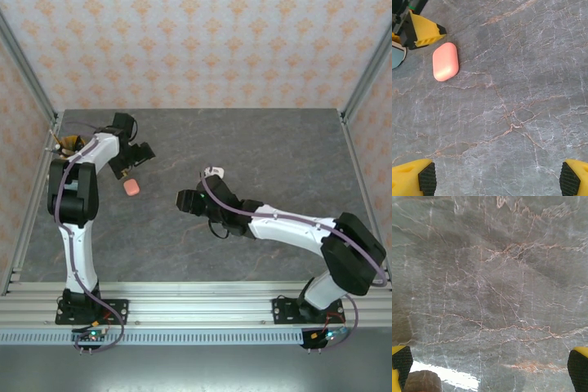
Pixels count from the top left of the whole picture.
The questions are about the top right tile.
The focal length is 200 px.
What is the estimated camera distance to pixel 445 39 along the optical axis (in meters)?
0.35

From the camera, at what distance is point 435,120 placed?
1.035 feet

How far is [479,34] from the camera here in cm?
30.9

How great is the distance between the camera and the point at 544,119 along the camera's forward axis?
218mm

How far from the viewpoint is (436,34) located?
0.33 metres

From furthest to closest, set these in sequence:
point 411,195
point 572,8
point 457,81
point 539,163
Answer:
1. point 457,81
2. point 572,8
3. point 539,163
4. point 411,195

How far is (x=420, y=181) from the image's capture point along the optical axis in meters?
0.08

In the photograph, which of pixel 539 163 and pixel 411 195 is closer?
pixel 411 195

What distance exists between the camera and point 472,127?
27.2cm

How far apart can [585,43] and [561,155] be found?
0.393 ft

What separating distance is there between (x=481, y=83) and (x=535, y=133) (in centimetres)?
10.5

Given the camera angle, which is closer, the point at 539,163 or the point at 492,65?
the point at 539,163

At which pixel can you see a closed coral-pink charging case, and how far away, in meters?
[445, 61], 0.311 meters

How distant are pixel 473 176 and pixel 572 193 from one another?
187 millimetres

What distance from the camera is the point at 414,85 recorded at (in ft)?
1.22

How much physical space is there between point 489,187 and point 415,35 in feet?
0.74

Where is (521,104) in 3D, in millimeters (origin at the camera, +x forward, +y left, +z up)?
(238, -37, -8)

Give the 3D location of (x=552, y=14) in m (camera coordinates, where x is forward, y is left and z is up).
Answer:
(0.244, -0.077, 0.102)
